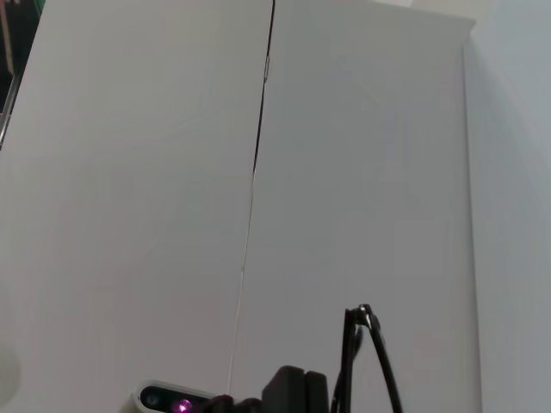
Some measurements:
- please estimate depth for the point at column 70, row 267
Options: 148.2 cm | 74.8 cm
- 74.8 cm
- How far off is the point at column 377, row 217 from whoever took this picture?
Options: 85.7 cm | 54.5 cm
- 85.7 cm
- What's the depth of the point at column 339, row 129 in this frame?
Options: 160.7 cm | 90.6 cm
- 90.6 cm
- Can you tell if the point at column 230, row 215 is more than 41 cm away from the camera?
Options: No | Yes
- Yes
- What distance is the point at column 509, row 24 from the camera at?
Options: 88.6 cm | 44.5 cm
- 88.6 cm
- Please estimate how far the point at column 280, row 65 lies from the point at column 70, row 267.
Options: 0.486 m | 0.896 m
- 0.486 m
